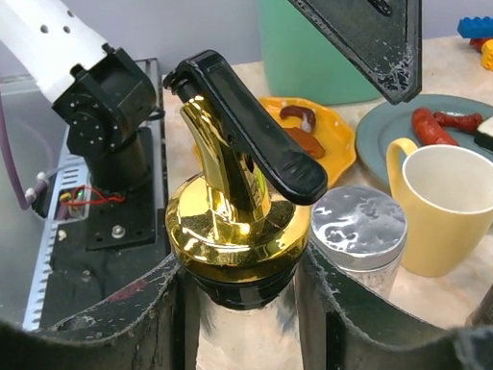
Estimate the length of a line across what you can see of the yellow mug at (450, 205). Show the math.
True size ≈ 10.3 cm
Edges: (442, 145), (459, 263)
Size in the image = sqrt((459 - 442)^2 + (263 - 145)^2) = 119 px
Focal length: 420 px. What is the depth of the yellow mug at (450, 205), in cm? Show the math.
Distance from the camera = focal length * true size / size in the image = 420 * 10.3 / 119 = 36.4 cm
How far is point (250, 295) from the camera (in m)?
0.104
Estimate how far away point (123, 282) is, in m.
0.390
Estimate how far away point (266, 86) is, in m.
0.637
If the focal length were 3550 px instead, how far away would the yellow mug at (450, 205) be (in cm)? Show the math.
Distance from the camera = focal length * true size / size in the image = 3550 * 10.3 / 119 = 307.3 cm
